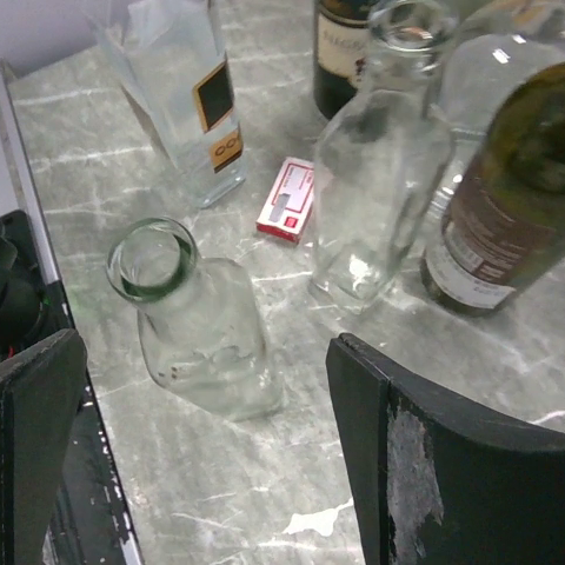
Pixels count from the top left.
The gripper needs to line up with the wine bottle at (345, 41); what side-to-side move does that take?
Just about 3.6 inches right.
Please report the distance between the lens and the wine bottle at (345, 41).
Estimated at 14.5 inches.
